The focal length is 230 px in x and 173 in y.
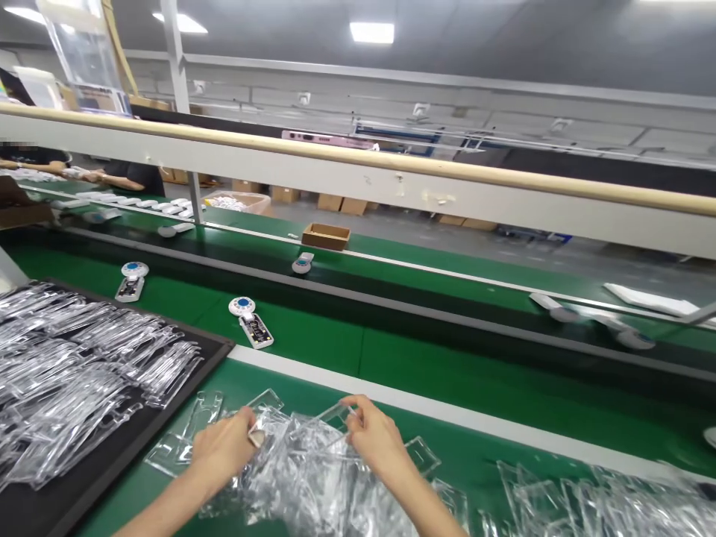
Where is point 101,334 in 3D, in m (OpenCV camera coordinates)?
(-0.502, 0.178, 0.360)

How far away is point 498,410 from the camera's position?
557 mm

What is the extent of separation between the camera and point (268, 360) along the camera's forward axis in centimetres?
47.1

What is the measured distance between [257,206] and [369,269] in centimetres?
108.0

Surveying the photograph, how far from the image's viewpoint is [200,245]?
102.2 centimetres

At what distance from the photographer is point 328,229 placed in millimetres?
1185

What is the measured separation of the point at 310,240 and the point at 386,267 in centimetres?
36.1

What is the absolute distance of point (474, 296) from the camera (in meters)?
1.054

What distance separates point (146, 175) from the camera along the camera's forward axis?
47.08 inches

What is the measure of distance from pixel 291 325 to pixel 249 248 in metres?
0.610

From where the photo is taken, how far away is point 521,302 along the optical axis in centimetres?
108.2

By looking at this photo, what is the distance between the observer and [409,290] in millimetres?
1014

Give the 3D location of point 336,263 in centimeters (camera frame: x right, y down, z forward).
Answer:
(-9.1, -2.9, 98.1)

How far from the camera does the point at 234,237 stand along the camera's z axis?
1.054m

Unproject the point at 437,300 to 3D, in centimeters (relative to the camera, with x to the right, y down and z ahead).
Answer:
(29.5, 16.3, 100.5)

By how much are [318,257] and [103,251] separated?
2.873ft
